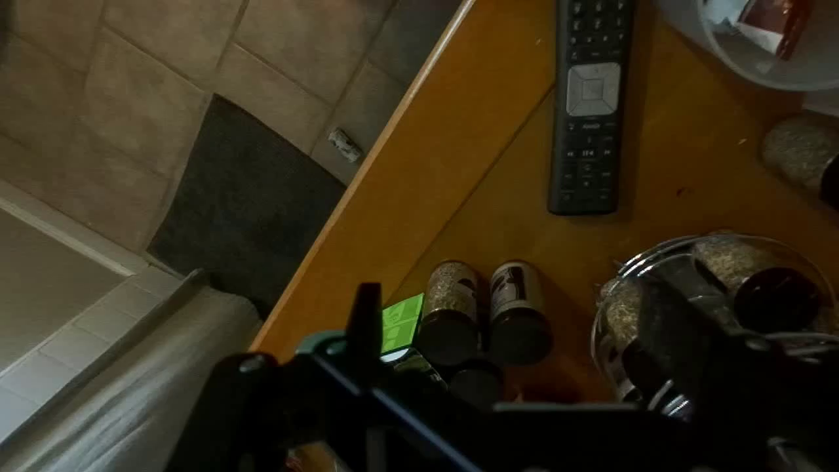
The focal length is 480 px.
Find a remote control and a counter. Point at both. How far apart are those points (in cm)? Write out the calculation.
Remote control: at (589, 132), depth ≈ 33.8 cm
Counter: at (498, 223), depth ≈ 41.1 cm
Gap across the image ≈ 8.2 cm
Depth gap = 41.1 - 33.8 = 7.3 cm
Distance = sqrt(gap across the image^2 + depth gap^2) = sqrt(8.2^2 + 7.3^2) = 11.0 cm
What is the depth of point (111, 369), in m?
1.186
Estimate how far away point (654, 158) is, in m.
0.371
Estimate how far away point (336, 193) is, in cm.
135.9
